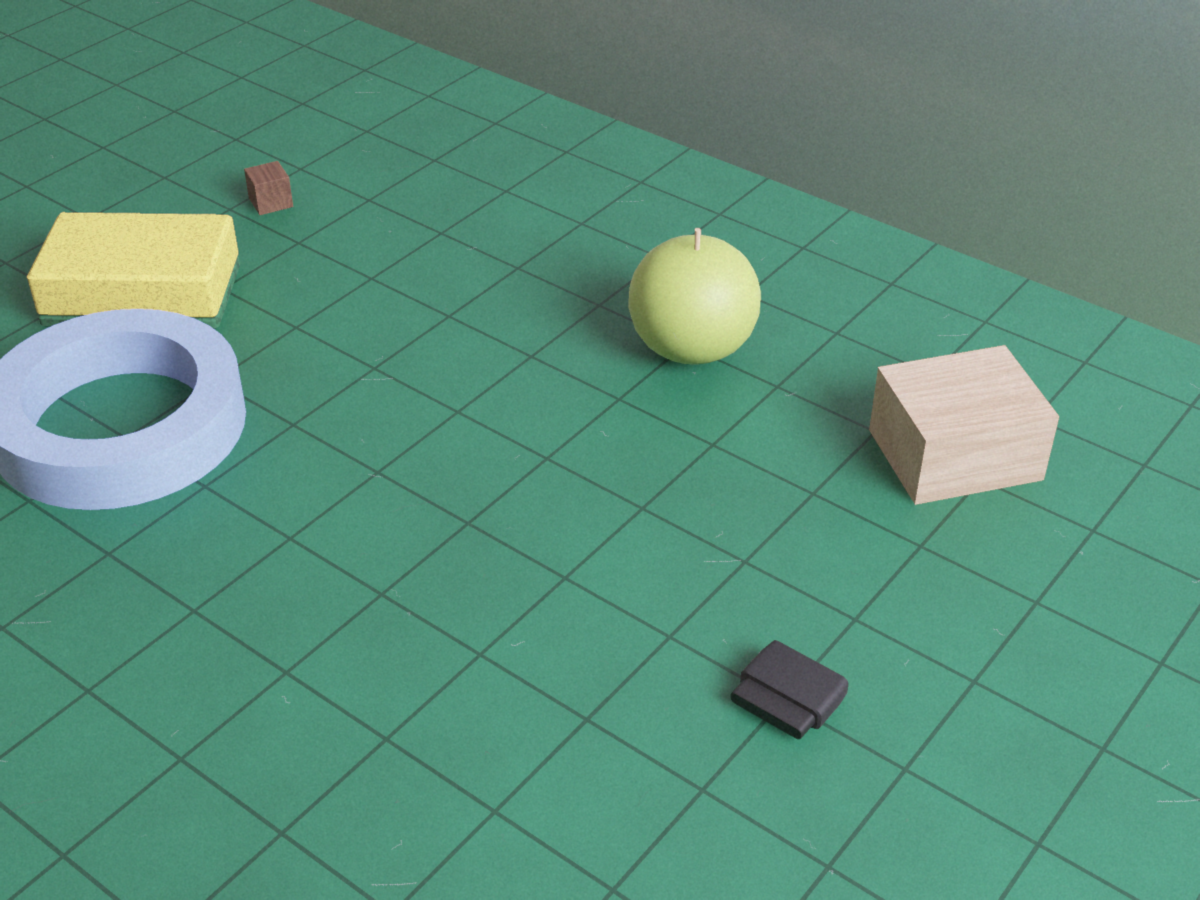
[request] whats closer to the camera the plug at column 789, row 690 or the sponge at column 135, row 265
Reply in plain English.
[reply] The plug.
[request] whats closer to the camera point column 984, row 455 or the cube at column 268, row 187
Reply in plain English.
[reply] Point column 984, row 455.
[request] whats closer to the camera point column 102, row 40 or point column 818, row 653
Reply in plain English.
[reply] Point column 818, row 653.
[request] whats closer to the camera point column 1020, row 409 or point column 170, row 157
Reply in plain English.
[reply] Point column 1020, row 409.
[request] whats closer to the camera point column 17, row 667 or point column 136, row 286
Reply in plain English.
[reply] Point column 17, row 667.
